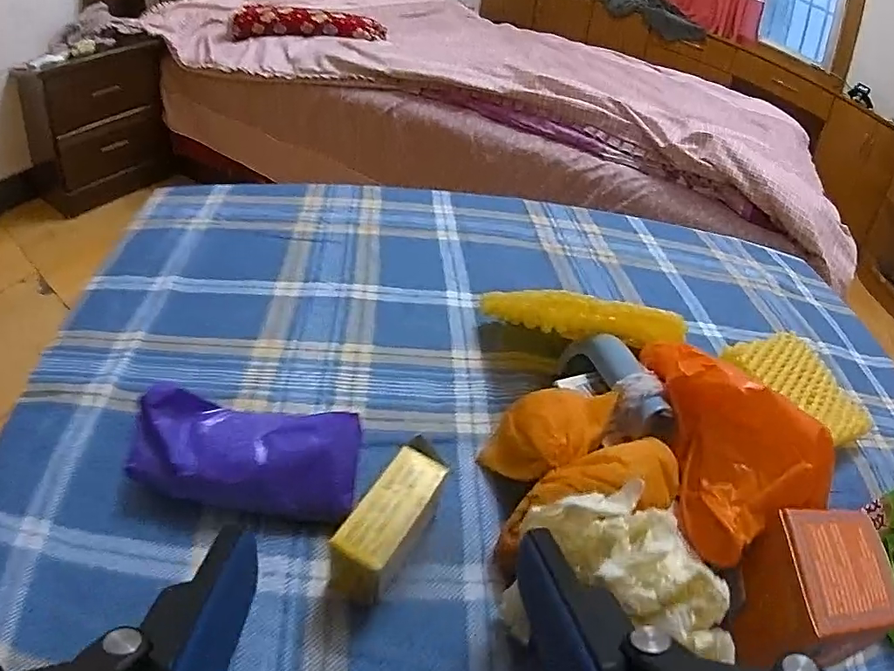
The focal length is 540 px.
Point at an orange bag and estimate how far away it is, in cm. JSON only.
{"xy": [545, 429], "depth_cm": 16.9}
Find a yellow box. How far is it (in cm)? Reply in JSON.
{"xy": [390, 516], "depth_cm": 14.3}
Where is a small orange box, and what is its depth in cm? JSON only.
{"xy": [816, 575], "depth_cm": 11.2}
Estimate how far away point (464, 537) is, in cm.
16.9
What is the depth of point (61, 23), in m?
1.22
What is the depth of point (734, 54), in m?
2.03
